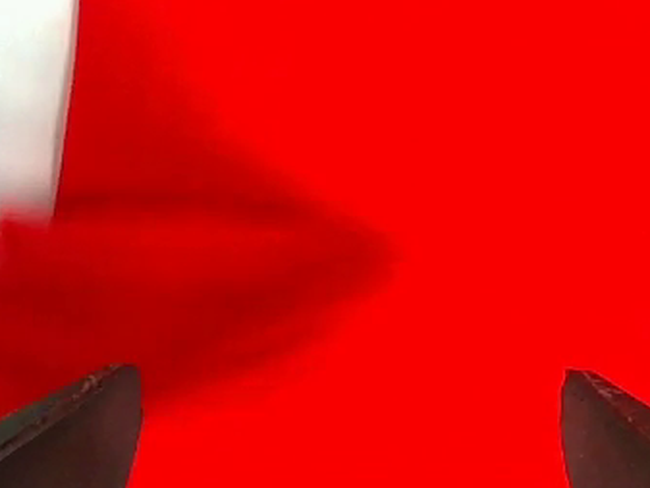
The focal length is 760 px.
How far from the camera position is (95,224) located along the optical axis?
6.88 inches

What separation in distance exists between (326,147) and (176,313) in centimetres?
5.7

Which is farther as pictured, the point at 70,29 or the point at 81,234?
the point at 81,234

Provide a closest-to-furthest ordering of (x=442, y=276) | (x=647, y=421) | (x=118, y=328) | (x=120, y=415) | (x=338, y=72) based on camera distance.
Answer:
(x=647, y=421)
(x=120, y=415)
(x=338, y=72)
(x=118, y=328)
(x=442, y=276)

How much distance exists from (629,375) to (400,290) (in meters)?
0.112

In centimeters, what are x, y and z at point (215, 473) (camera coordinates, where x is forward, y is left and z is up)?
(22.9, 3.3, -7.0)

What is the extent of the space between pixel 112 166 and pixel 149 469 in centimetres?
9.7

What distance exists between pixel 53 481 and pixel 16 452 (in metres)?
0.013

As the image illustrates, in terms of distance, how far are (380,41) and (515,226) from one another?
71 millimetres

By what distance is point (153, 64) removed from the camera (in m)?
0.160

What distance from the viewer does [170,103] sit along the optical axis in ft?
0.542

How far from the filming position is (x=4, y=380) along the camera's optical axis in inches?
7.42

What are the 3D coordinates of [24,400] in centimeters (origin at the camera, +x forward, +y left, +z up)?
(19.2, 7.5, -3.9)

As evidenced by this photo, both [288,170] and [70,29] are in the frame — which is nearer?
[70,29]

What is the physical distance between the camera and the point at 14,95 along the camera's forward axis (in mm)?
157

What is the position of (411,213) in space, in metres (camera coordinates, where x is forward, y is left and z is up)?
(0.198, -0.023, 0.008)

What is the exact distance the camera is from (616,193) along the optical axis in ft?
0.715

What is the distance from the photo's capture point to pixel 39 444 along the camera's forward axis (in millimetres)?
108

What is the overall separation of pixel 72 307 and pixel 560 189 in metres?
0.133

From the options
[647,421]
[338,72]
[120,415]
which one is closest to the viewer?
[647,421]

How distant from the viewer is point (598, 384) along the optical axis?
0.126 metres

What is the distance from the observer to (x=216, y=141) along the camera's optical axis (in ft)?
0.565
